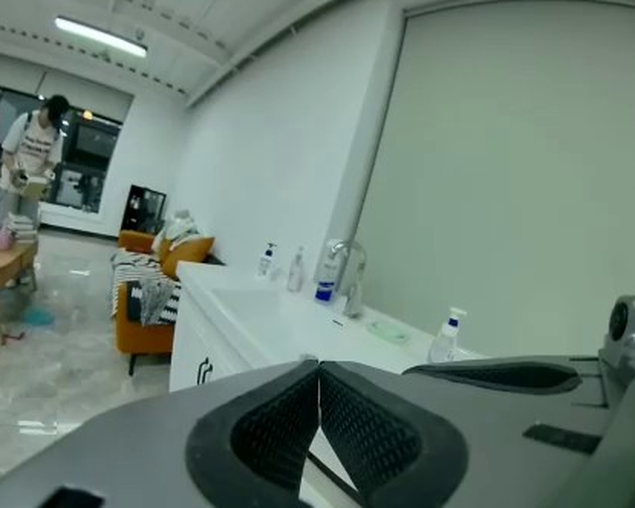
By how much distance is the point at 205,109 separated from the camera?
285.5 centimetres

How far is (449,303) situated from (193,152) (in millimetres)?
3309

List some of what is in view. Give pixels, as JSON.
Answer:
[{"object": "person", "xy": [28, 158]}]

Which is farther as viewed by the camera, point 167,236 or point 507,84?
point 167,236

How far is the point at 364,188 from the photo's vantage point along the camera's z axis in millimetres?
1098

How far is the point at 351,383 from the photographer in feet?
0.276

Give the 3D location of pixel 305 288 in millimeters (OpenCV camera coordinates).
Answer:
(-53, 149, 993)

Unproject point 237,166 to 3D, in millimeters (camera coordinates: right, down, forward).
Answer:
(-630, -696, 1707)

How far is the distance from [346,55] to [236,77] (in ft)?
6.283

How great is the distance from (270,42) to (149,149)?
8.979 feet

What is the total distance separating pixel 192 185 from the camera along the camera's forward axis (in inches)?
97.30

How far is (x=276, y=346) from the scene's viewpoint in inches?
27.70

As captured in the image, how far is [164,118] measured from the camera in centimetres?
325.2

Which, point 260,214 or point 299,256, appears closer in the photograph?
point 299,256

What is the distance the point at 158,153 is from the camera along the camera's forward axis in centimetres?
330.9

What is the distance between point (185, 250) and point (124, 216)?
2586 millimetres

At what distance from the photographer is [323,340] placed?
74.7 cm

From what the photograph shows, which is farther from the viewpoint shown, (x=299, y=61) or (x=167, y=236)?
(x=167, y=236)
